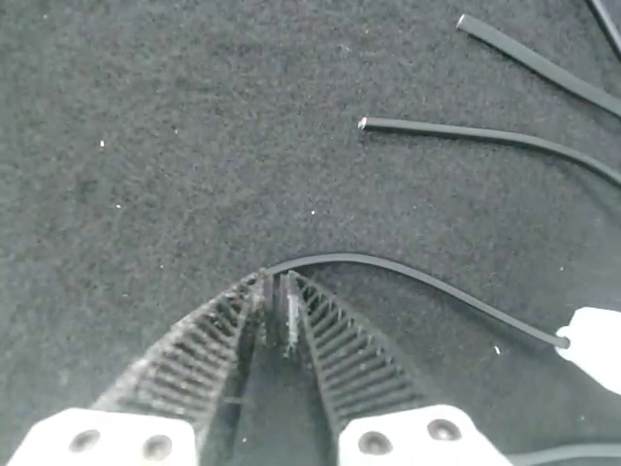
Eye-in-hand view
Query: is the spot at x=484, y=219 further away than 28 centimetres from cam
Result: no
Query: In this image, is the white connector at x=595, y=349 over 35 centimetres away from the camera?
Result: no
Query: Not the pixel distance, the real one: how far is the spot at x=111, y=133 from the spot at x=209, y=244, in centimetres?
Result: 4.3 centimetres
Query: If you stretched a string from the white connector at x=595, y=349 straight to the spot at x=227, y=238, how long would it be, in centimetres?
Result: 12.8 centimetres
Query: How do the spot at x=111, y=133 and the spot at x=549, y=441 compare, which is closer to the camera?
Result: the spot at x=111, y=133
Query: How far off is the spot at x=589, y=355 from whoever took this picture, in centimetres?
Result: 14.8 centimetres
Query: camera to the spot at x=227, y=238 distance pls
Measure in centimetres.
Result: 13.5 centimetres
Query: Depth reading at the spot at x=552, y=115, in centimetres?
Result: 15.5 centimetres
